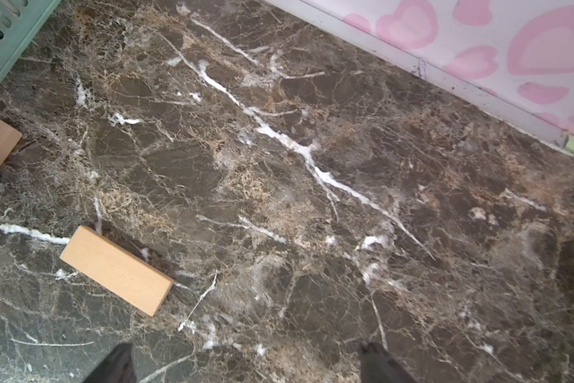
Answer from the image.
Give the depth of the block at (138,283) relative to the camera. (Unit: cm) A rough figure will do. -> 25 cm
